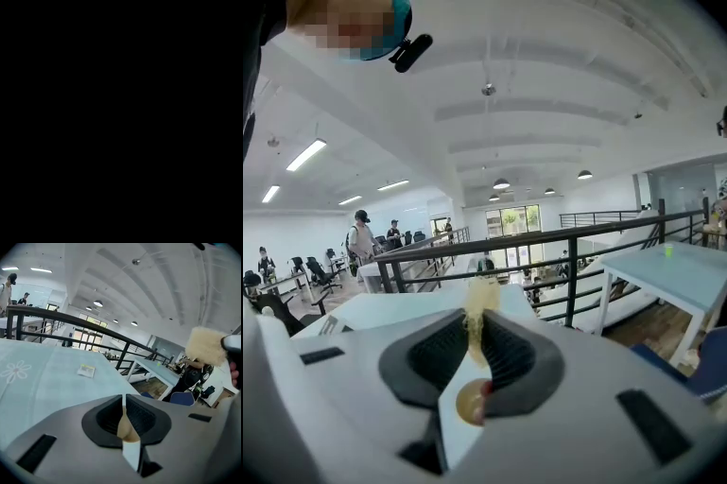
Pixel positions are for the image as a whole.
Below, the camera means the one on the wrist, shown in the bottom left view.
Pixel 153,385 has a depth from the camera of 2.14 m.
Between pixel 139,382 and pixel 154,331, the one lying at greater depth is pixel 154,331.
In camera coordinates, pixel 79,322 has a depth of 0.59 m.
